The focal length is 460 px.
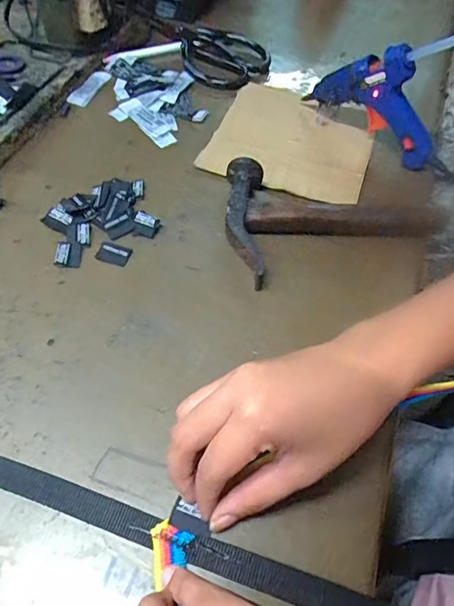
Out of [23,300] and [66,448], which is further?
[23,300]

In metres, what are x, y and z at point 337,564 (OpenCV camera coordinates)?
(0.061, 0.144, 0.254)

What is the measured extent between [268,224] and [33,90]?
293 millimetres

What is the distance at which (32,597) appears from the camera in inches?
9.35

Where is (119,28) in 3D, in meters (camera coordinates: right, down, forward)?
(-0.133, -0.337, 0.565)

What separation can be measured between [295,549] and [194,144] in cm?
36.8

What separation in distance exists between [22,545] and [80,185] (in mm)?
297

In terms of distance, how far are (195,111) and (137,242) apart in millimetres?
193

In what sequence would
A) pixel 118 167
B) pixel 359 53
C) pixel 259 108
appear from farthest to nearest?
pixel 359 53 → pixel 259 108 → pixel 118 167

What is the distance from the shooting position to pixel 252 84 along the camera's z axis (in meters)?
0.526

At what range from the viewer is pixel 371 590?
0.247m

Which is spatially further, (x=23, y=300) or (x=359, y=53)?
(x=359, y=53)

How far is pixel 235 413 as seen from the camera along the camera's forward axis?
0.736 ft

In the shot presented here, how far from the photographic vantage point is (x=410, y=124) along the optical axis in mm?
435

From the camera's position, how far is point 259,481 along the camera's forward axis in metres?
0.244

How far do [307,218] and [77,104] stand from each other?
0.291m

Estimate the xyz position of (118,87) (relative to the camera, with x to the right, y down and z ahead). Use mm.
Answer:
(-122, -241, 514)

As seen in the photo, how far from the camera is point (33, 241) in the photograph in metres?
0.379

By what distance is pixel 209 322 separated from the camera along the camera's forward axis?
1.138 ft

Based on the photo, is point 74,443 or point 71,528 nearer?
point 71,528

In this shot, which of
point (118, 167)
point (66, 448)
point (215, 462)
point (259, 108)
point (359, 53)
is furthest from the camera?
point (359, 53)

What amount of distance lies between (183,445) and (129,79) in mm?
441

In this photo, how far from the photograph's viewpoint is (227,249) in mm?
380
